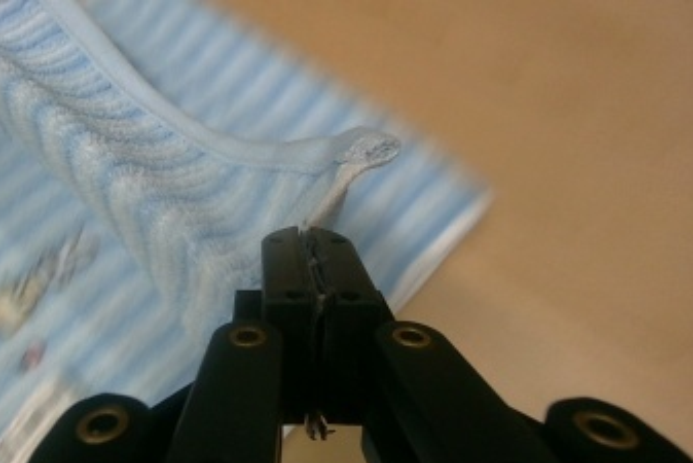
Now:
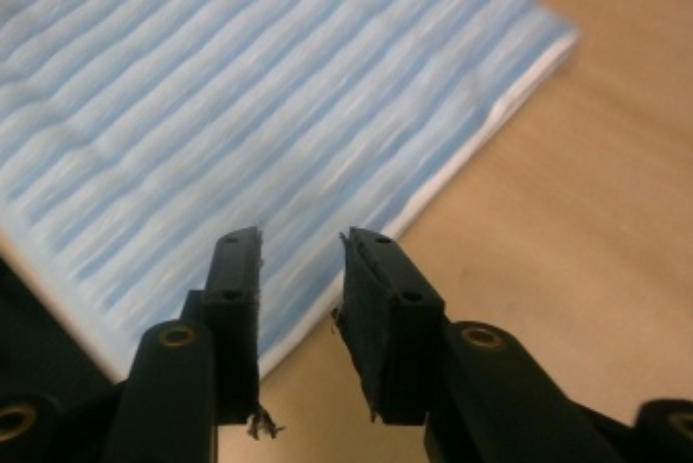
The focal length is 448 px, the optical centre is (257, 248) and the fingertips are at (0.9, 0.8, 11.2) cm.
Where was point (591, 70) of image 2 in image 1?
[496, 244]
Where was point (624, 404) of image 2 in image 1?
out of view
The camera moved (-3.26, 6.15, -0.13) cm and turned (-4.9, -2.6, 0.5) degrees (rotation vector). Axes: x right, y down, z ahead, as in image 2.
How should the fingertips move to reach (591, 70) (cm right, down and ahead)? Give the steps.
Match in image 1: (496, 244)
Lens distortion: small
Without the rotation = (496, 244) rotated by (4.9, 2.6, -0.5) degrees = (524, 203)
Parallax in y = 203 − 70 = 133 px
Pixels from centre = 203 − 248 = -45 px
Depth = (focal length × move down − pixels from centre × move ahead) ÷ parallax = (448 × 6.15 − (-45) × (-0.13)) ÷ 133 = (2755.2 − 5.85) ÷ 133 = 2749.35 ÷ 133 = 20.7 cm
Right of the camera ≈ 15.6 cm
Down from the camera ≈ -8.3 cm
From the fingertips = (right, down, depth) − fingertips = (15.6, -8.3, 20.7) − (0.9, 0.8, 11.2) = (14.7, -9.1, 9.5) cm
Between the fingers? no
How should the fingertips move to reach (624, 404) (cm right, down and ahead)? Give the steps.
Match in image 1: out of view, so can't triangulate
Depth ≈ 16.3 cm
Right of the camera = (x − centre x) × depth ÷ focal length = (624 − 257) × 16.3 ÷ 448 = 13.4 cm
Down from the camera = (y − centre y) × depth ÷ focal length = (404 − 248) × 16.3 ÷ 448 = 5.7 cm
From the fingertips = (right, down, depth) − fingertips = (13.4, 5.7, 16.3) − (0.9, 0.8, 11.2) = (12.5, 4.9, 5.1) cm
Between the fingers? no
